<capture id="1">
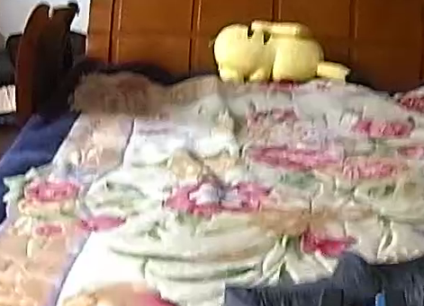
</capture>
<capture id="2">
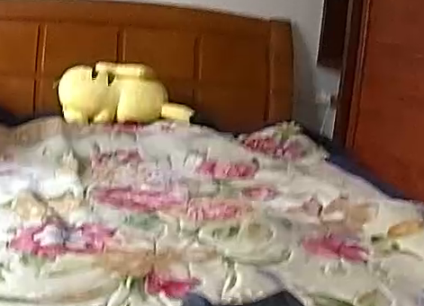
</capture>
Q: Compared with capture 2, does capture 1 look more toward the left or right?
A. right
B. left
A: B
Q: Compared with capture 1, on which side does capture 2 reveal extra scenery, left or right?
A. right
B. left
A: A
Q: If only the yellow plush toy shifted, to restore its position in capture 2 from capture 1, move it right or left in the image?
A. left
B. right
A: A
